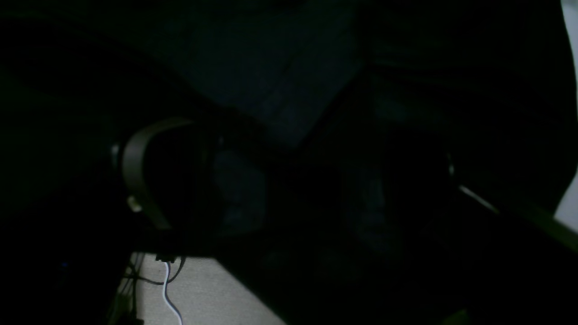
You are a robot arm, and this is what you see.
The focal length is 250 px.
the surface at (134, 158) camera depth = 2in
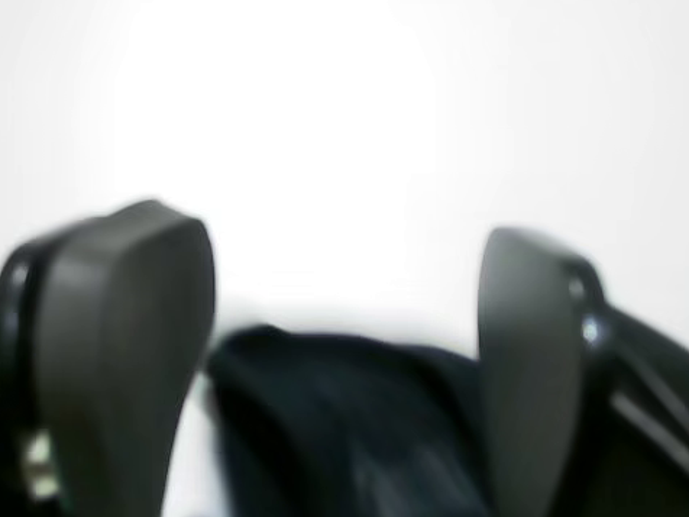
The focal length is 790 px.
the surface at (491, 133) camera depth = 12in
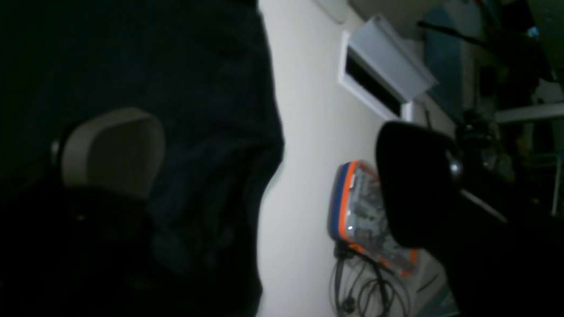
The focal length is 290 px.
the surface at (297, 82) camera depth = 15in
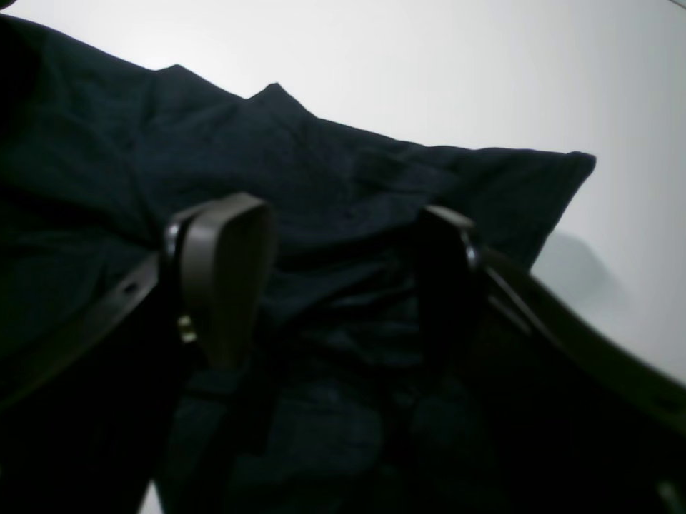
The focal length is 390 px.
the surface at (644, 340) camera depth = 9in
